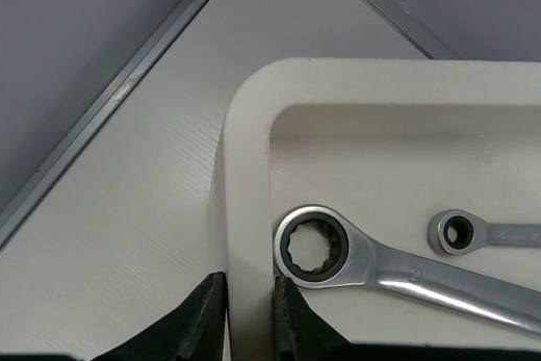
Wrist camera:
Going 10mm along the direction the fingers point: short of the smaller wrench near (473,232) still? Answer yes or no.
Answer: yes
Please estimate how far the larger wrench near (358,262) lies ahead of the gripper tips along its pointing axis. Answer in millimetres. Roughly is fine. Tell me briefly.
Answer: 9mm from the fingertips.
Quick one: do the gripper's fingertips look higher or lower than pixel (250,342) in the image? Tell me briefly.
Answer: In the image, the gripper's fingertips appear higher than pixel (250,342).
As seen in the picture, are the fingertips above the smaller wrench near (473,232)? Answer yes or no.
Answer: No.
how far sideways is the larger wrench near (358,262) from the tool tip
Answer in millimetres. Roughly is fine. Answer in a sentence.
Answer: I'd say 42mm right.
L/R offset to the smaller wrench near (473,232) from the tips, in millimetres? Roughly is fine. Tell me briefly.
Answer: Around 89mm right.
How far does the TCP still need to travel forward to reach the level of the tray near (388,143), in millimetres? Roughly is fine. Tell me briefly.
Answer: 50mm in the pointing direction.
